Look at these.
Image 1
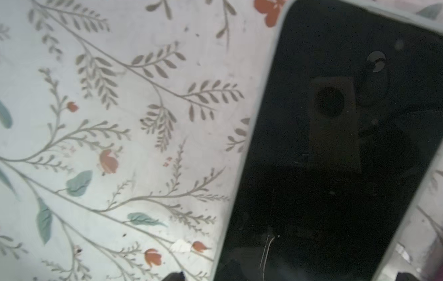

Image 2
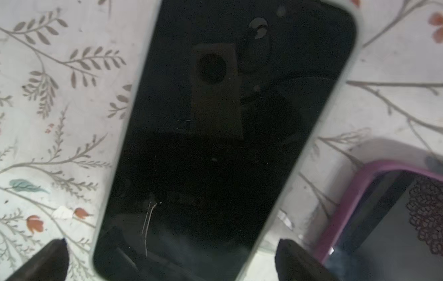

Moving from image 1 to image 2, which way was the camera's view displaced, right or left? Right.
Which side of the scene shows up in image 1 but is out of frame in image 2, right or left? Left.
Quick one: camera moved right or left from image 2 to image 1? Left.
